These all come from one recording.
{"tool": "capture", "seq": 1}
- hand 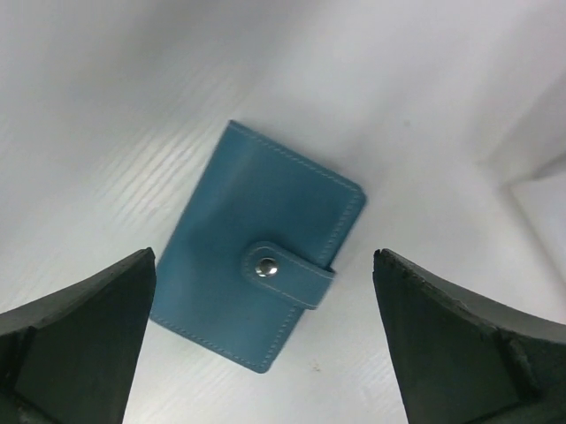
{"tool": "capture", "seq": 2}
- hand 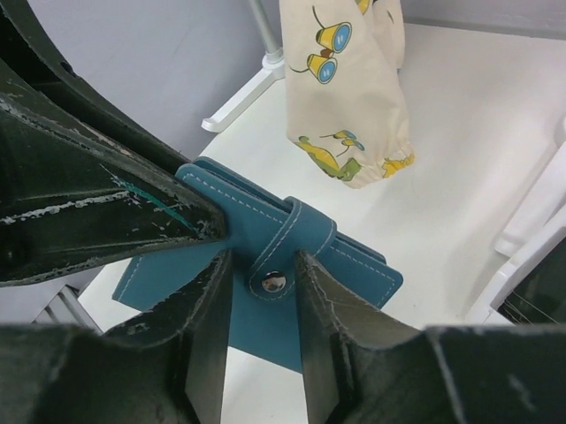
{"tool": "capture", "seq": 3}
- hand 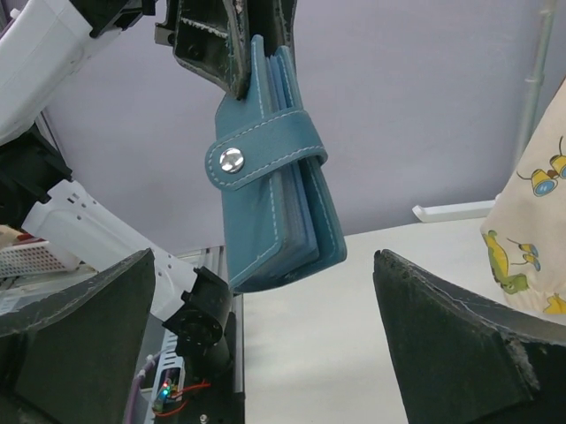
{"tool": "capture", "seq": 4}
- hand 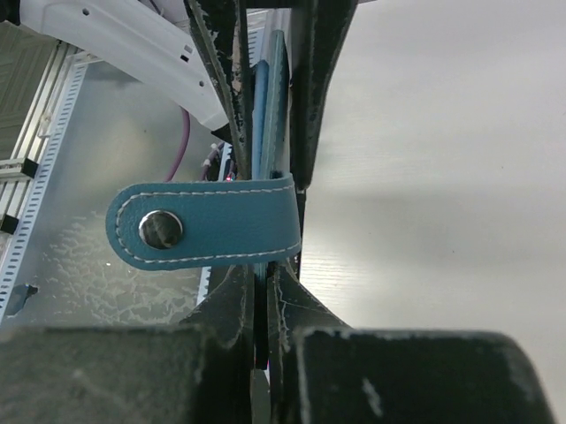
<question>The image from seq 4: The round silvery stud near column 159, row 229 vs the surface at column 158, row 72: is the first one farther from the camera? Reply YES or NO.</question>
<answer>NO.</answer>
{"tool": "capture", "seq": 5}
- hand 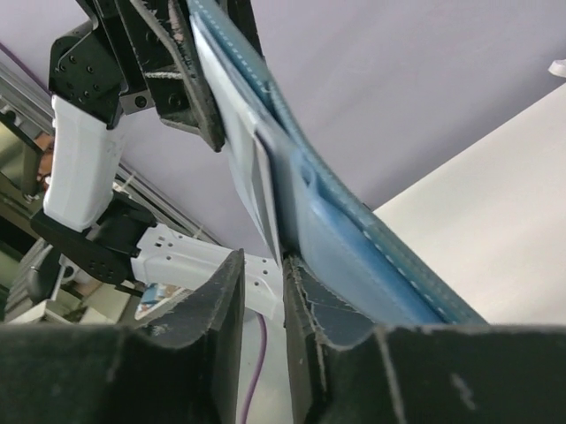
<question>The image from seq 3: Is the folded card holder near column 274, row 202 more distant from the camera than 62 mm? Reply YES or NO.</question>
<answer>YES.</answer>
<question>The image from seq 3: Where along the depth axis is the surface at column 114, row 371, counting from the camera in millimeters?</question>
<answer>About 107 mm.</answer>
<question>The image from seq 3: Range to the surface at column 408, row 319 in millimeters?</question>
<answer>About 114 mm.</answer>
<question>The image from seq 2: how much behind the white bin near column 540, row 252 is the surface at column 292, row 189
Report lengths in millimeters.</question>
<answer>About 208 mm.</answer>
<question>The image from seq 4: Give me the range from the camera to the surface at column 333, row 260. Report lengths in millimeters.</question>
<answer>About 453 mm.</answer>
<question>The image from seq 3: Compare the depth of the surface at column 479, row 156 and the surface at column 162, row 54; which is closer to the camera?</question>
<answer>The surface at column 162, row 54.</answer>
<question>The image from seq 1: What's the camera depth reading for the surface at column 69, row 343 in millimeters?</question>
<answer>About 83 mm.</answer>
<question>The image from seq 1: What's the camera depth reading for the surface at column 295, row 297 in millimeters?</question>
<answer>About 182 mm.</answer>
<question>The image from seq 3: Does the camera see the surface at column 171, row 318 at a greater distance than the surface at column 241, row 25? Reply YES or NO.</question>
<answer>YES.</answer>
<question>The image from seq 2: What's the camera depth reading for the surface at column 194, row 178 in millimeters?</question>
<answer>About 135 mm.</answer>
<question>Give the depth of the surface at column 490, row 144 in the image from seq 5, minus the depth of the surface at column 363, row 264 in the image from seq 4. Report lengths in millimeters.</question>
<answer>160 mm.</answer>
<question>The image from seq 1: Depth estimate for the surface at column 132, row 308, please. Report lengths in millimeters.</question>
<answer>About 122 mm.</answer>
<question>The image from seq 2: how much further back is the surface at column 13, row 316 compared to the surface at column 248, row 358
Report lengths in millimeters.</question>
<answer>About 126 mm.</answer>
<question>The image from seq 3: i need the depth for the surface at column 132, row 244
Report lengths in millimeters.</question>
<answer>About 434 mm.</answer>
